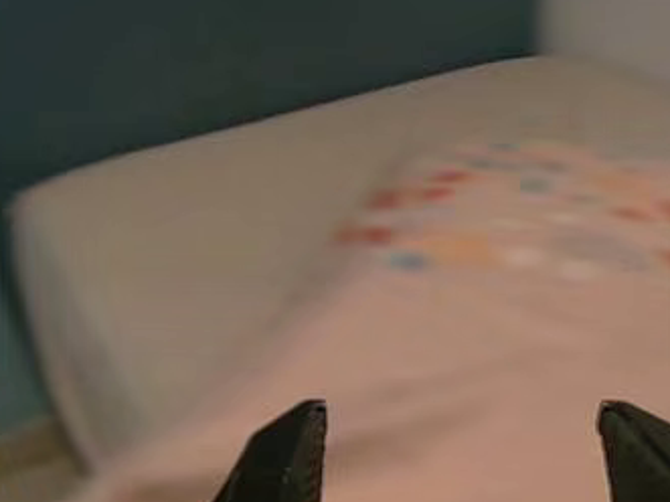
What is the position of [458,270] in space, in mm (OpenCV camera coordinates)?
(73, 12, 478)

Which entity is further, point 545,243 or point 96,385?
point 96,385

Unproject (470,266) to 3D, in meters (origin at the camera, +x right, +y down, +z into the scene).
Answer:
(0.081, 0.009, 0.483)

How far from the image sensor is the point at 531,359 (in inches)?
15.83

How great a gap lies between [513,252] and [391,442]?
0.172 meters

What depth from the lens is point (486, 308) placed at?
43.9 centimetres

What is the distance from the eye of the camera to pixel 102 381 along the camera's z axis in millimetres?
675

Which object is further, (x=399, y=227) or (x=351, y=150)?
(x=351, y=150)

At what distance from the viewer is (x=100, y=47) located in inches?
36.76

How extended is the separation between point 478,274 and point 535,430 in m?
0.121

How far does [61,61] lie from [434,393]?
2.244ft

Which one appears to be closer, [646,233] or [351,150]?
[646,233]

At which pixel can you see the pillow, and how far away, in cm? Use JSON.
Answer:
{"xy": [555, 379], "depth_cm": 39.4}

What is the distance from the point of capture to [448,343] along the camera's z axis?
411 mm

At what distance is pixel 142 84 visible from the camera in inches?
38.05

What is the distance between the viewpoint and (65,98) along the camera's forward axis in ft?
3.067

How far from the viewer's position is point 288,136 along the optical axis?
39.34 inches

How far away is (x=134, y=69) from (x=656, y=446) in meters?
0.929
